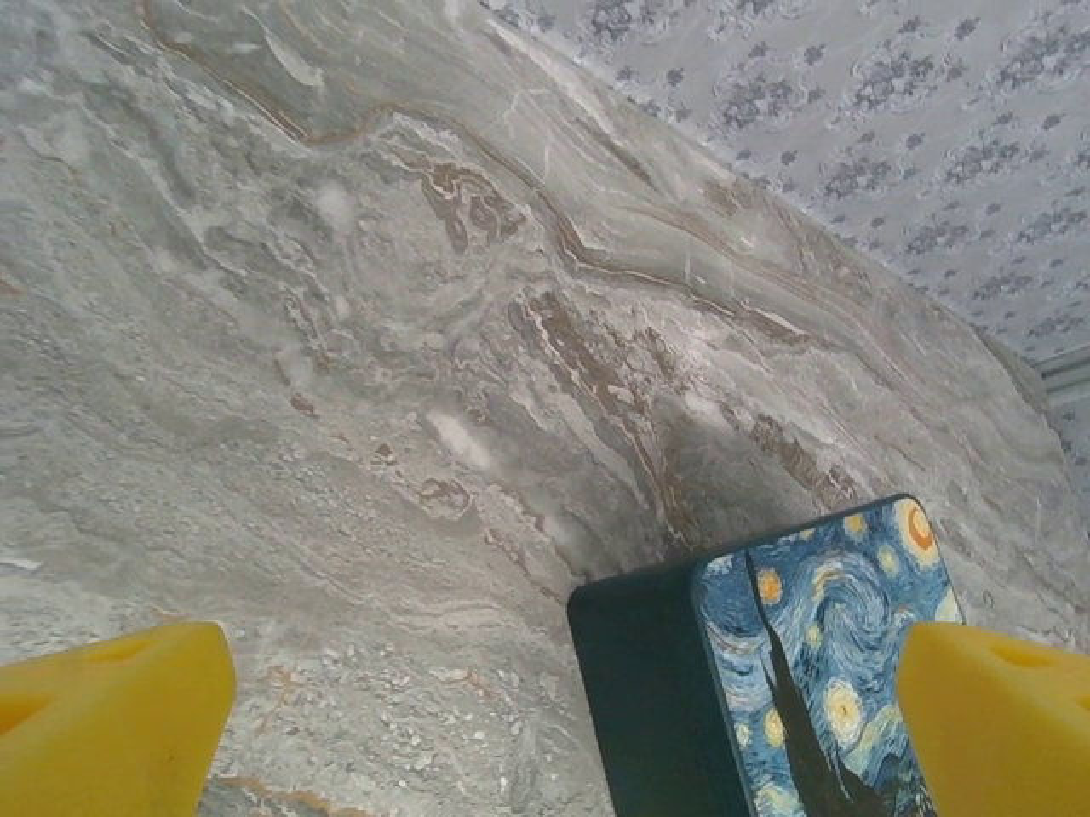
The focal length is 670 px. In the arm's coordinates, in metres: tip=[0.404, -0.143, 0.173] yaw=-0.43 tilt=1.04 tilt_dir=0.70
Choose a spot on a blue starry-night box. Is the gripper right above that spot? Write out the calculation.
Blue starry-night box: at (740, 668)
Spot straight below the gripper: (275, 696)
Error right in the image: about 0.128 m
Error up in the image: about 0.009 m
Image right, in the arm's axes = (cos(yaw), sin(yaw)) = (cos(-0.43), sin(-0.43)) = (0.909, -0.417)
Image up, in the arm's axes = (-sin(yaw), cos(yaw)) = (0.417, 0.909)
Move = error right * image right + error up * image up = 0.128 * (0.909, -0.417) + 0.009 * (0.417, 0.909) = (0.120, -0.045) m
Goal = tip + move = (0.404, -0.143) + (0.120, -0.045) = (0.524, -0.188) m
Distance to move = sqrt(0.120^2 + (-0.045)^2) = 0.128 m
Lined up (within 0.02 m)? 0.128 >= 0.02, so no
